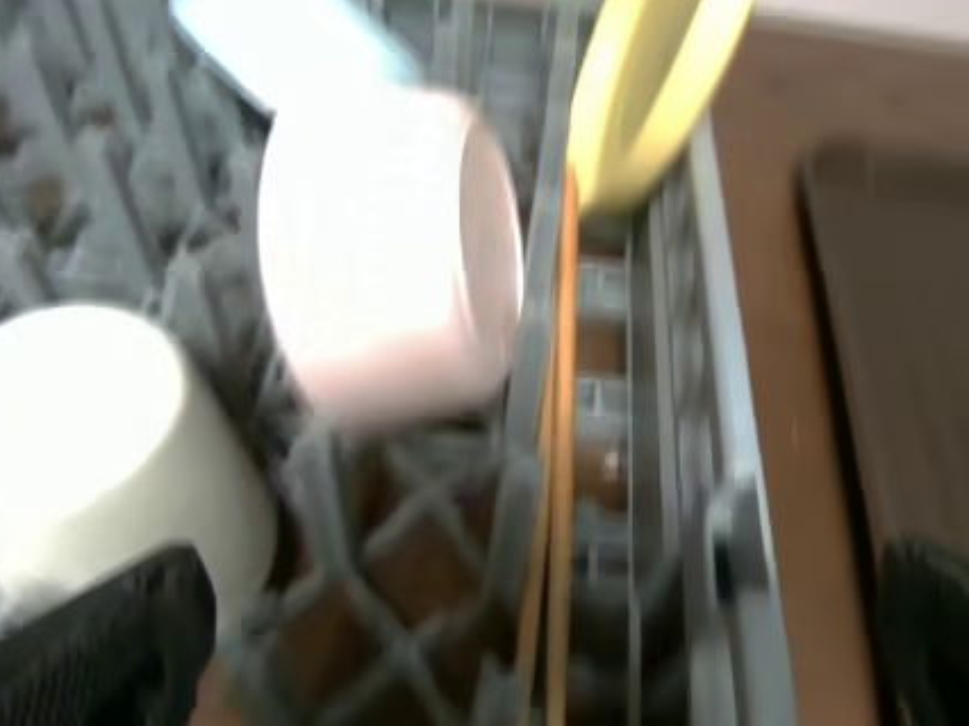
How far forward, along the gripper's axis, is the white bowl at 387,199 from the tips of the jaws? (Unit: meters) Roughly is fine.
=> ~0.12 m
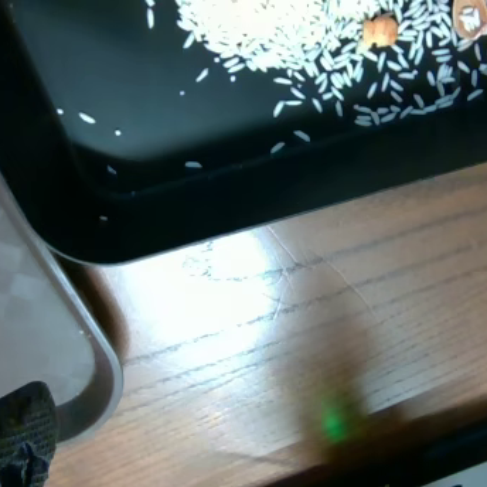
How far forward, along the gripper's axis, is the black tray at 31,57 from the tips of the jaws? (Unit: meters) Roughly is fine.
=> ~0.10 m
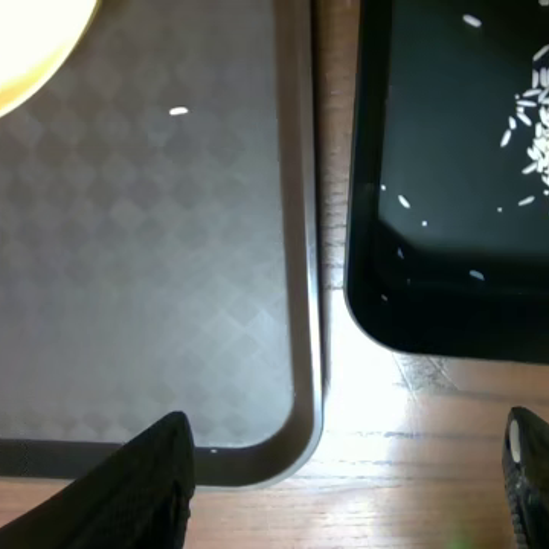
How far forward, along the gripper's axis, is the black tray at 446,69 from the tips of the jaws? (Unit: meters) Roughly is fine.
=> ~0.12 m
